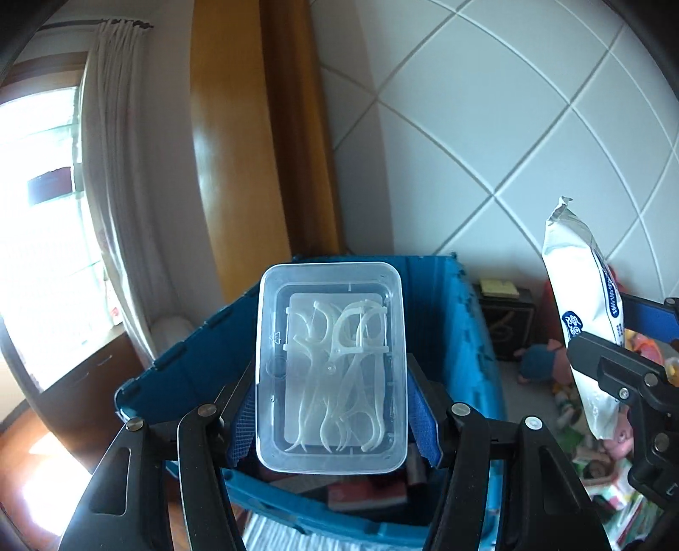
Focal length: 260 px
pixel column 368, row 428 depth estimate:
9.4cm
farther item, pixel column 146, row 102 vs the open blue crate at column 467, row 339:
pixel column 146, row 102
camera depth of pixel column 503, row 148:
52.3cm
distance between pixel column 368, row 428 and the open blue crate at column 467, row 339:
24.3cm
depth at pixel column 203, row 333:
37.0cm
